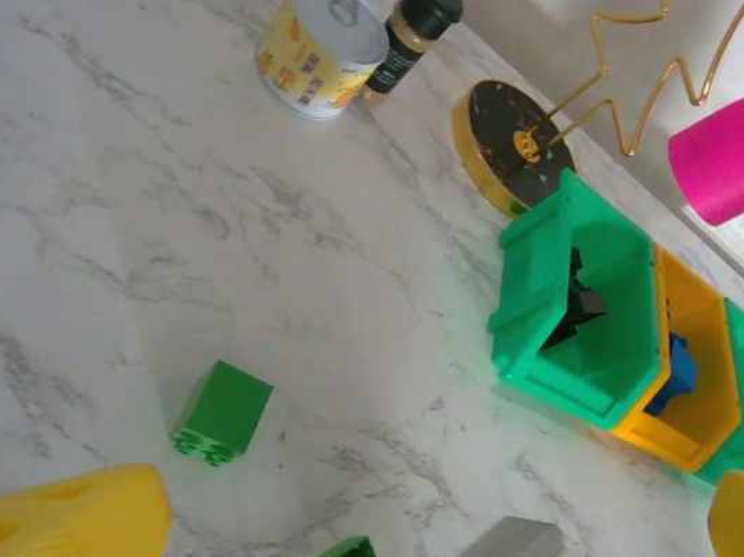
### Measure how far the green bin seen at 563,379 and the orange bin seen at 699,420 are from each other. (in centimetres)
18.7 centimetres

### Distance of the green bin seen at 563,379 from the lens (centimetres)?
40.8 centimetres

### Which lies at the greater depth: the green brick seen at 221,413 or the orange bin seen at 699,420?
the orange bin

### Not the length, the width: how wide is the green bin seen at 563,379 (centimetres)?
17.1 centimetres

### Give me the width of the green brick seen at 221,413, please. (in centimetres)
3.3 centimetres

